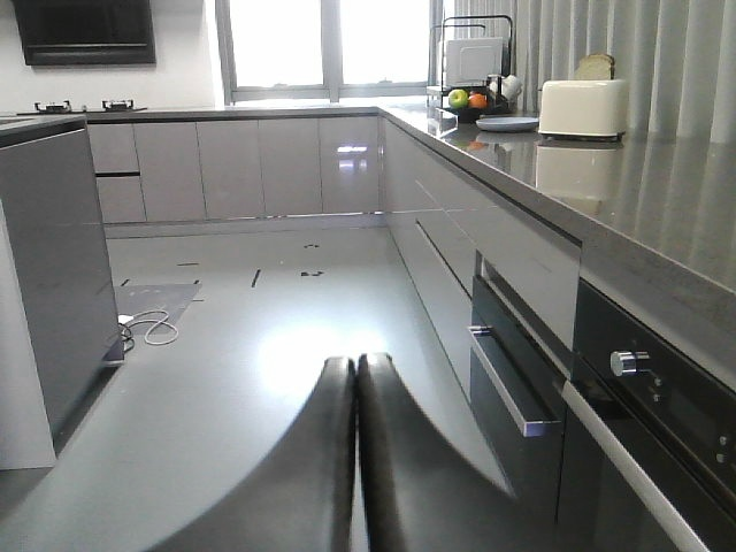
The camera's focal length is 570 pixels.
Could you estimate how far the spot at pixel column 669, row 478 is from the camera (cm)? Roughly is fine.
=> About 63 cm.
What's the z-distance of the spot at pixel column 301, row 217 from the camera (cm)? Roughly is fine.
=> I'd estimate 398 cm.
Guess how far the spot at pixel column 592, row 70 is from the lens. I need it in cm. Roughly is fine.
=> I'd estimate 161 cm.
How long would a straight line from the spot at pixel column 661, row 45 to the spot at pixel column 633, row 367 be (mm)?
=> About 1150 mm apart.
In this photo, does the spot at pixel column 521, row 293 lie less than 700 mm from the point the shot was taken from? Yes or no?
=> No
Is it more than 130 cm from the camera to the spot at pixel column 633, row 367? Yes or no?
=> No
